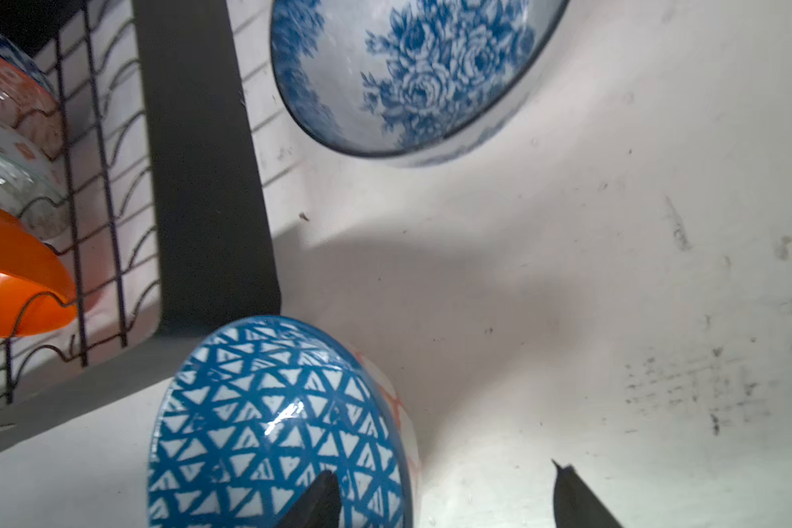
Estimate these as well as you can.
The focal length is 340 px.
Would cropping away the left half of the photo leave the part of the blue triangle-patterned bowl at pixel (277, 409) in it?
No.
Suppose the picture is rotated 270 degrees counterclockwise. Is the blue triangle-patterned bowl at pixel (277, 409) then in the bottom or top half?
Top.
